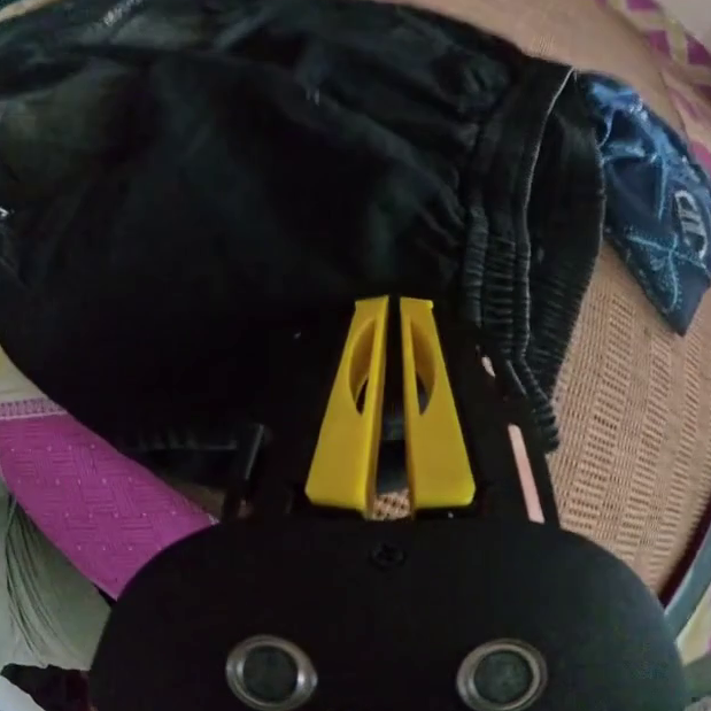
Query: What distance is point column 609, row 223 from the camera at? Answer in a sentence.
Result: Point column 609, row 223 sits about 22.0 cm away.
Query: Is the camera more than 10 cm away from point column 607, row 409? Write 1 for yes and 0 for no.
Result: 1
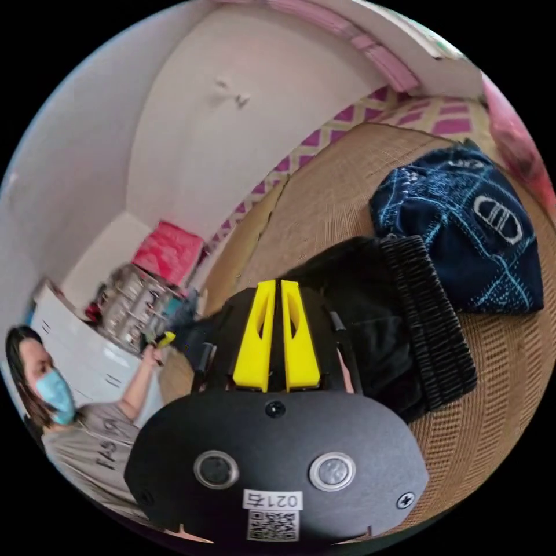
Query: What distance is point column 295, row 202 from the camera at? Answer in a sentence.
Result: Point column 295, row 202 sits about 77.6 cm away.
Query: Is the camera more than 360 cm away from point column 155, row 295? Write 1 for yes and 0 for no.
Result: 0
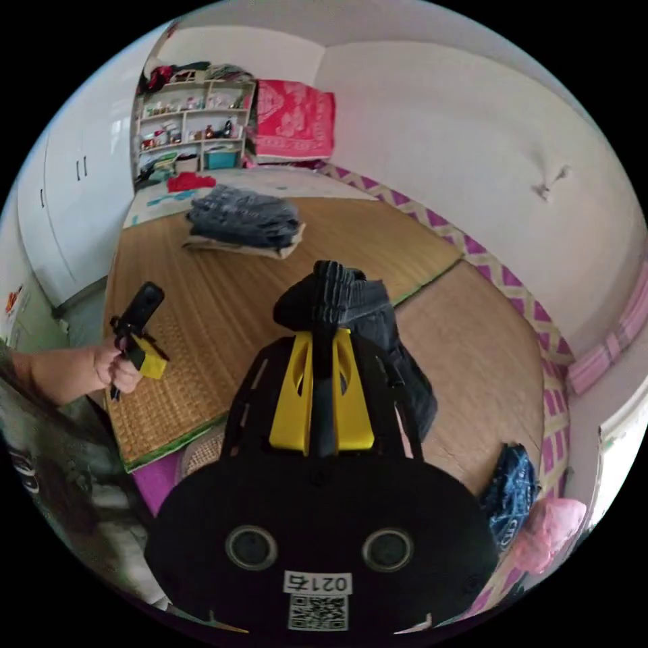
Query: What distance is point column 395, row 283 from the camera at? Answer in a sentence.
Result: Point column 395, row 283 sits about 67.0 cm away.
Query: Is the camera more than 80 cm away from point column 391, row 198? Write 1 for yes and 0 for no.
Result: 1
